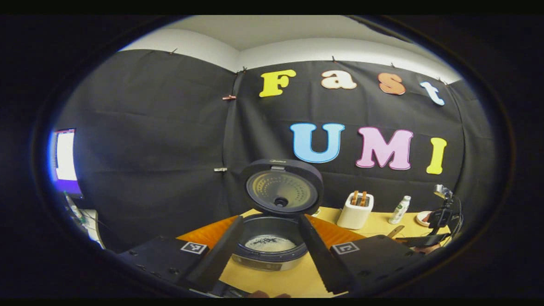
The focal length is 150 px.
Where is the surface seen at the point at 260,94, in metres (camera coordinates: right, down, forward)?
(-0.100, -0.567, 1.155)

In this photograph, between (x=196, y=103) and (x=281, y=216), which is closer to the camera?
(x=281, y=216)

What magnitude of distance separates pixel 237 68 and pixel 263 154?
3.945 feet

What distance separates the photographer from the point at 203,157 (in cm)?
110.7

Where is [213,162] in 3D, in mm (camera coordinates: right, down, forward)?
(-506, 94, 1191)

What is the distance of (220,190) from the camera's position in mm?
1263

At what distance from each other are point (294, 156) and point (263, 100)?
1.891ft

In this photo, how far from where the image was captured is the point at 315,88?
36.34 inches

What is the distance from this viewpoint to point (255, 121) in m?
1.166

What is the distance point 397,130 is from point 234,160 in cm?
132.8

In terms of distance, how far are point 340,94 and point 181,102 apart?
1.129 meters

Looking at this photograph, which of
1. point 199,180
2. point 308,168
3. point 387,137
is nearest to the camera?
point 308,168

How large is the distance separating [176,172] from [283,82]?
1.125m

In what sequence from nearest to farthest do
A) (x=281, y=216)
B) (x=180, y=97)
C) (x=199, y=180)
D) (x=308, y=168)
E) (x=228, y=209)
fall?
(x=308, y=168) < (x=281, y=216) < (x=180, y=97) < (x=199, y=180) < (x=228, y=209)

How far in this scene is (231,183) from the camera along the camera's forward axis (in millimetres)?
1306

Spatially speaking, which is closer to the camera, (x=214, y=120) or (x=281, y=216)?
(x=281, y=216)

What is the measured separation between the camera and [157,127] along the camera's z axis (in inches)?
29.96

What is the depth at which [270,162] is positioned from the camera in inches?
14.68

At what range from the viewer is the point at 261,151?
112.7cm

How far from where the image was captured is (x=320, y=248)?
81 millimetres

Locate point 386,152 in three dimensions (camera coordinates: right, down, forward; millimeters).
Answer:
(717, -11, 721)

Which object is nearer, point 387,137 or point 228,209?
point 387,137

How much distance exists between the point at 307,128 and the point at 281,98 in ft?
1.135
